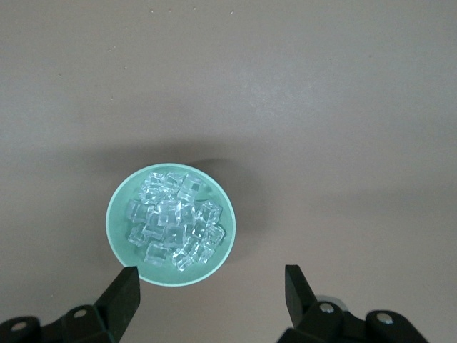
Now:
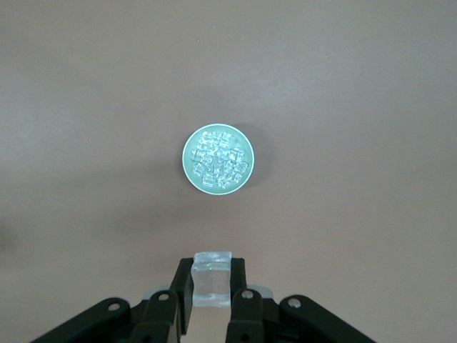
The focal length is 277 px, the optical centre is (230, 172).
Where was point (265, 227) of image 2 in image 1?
[248, 326]
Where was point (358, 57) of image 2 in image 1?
[424, 61]
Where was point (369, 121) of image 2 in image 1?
[431, 170]
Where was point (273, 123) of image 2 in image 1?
[274, 163]
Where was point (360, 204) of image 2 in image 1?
[402, 297]
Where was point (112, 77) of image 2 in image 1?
out of view
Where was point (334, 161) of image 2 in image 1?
[368, 229]
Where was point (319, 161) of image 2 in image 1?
[344, 228]
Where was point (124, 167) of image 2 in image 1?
[13, 219]
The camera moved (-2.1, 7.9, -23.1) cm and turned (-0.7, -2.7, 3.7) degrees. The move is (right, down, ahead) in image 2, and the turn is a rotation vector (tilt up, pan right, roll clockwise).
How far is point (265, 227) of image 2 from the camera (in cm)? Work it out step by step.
In image 1: (248, 326)
Lens distortion: small
With the camera's turn undone = (248, 326) rotated by (0.7, 2.7, -3.7) degrees = (271, 320)
Parallax in y = 320 - 227 = 93 px
Pixels from centre = 320 - 172 = 148 px
Depth = (focal length · move down - pixels from centre · move ahead) / parallax = (277 · 7.9 - 148 · (-23.1)) / 93 = (2188.3 - (-3418.8)) / 93 = 5607.1 / 93 = 60.3 cm
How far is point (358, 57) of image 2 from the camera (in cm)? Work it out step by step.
In image 1: (424, 61)
Lens distortion: small
With the camera's turn undone = (424, 61) rotated by (0.7, 2.7, -3.7) degrees = (437, 40)
Parallax in x = 437 - 358 = 79 px
Pixels from centre = 437 - 230 = 207 px
Depth = (focal length · move right - pixels from centre · move ahead) / parallax = (277 · (-2.1) - 207 · (-23.1)) / 79 = (-581.7 - (-4781.7)) / 79 = 4200 / 79 = 53.2 cm
